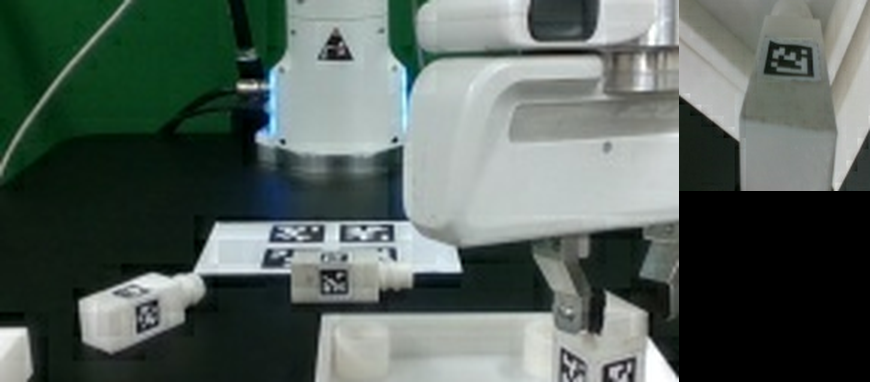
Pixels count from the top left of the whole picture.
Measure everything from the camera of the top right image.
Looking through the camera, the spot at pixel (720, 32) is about 14.6 cm away.
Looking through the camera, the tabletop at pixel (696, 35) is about 13.0 cm away.
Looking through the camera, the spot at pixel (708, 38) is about 13.4 cm away.
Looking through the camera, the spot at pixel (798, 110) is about 7.0 cm away.
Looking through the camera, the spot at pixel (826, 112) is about 7.0 cm away.
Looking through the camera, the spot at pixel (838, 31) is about 13.4 cm away.
